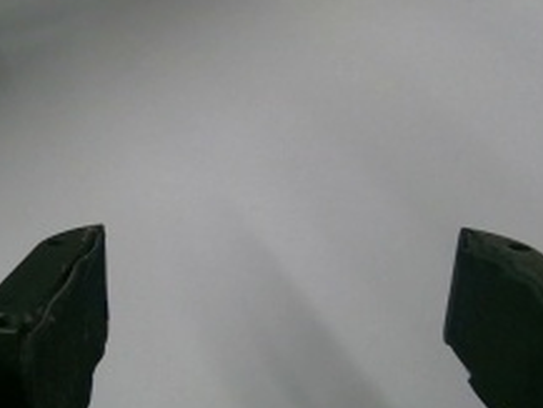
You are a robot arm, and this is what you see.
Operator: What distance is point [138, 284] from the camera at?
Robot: 0.21 m
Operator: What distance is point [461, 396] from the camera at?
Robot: 0.16 m
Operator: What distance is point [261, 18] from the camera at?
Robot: 0.29 m
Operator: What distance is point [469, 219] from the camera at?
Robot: 0.20 m
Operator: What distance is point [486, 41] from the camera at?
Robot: 0.25 m
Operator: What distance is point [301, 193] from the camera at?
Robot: 0.22 m
